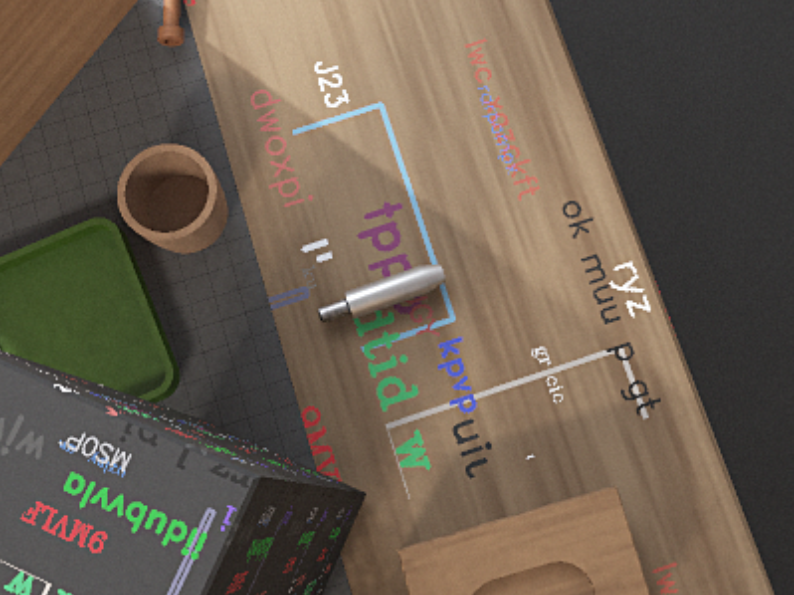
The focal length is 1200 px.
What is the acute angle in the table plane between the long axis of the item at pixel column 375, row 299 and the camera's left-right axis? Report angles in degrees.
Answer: 19
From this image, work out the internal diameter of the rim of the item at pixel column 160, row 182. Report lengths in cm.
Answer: 2.8
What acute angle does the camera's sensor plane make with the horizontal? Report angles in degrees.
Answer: 10
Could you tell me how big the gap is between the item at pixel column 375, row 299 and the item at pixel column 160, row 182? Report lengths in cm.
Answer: 4.4
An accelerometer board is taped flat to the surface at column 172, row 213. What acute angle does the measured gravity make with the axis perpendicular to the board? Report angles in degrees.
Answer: 0
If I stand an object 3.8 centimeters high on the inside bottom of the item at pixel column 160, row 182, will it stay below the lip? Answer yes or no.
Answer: no
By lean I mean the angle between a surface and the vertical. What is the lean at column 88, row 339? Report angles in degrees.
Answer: 90
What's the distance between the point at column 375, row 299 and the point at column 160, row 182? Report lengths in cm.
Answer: 8.7
